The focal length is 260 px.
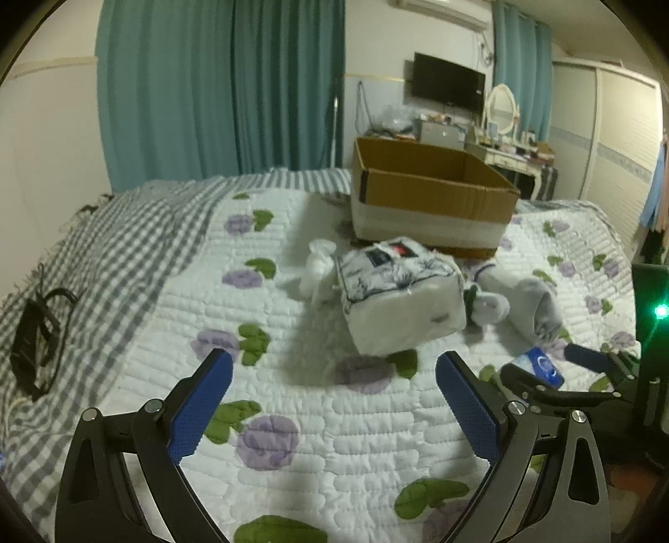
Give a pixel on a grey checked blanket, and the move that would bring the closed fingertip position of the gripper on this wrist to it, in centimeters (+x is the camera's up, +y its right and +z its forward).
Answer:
(117, 251), offset (7.4, -28.5, 12.3)

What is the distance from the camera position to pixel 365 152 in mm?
399

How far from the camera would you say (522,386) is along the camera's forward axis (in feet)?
0.418

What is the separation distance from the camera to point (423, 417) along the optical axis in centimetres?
16.2

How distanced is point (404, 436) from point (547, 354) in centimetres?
20.2

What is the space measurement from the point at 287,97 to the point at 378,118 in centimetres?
78.2

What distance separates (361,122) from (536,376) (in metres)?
2.221

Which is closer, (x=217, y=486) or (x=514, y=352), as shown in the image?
(x=217, y=486)

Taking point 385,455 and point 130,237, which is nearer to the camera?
point 385,455

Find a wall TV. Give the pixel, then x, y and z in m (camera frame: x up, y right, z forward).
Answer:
(448, 82), at (1.692, 0.987, 1.541)

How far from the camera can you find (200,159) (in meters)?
1.265

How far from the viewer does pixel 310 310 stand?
25.5cm

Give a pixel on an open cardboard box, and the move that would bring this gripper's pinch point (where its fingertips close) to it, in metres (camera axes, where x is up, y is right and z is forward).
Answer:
(431, 196), offset (0.129, 0.112, 0.136)

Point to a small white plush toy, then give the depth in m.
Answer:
(487,307), 0.215 m

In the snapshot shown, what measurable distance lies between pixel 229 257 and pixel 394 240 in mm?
208

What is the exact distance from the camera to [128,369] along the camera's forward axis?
16.3 cm

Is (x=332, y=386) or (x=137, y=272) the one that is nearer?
(x=332, y=386)

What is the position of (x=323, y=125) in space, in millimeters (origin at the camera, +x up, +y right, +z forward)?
(1313, -70, 1903)

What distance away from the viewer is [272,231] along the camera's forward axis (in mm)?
347

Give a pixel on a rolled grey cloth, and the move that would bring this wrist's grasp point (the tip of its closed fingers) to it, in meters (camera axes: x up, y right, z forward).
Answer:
(535, 309), offset (0.006, 0.199, 0.063)

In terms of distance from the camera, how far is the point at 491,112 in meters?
1.664

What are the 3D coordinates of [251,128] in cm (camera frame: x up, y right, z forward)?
(128.2, -68.0, 181.7)

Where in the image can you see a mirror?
(502, 109)
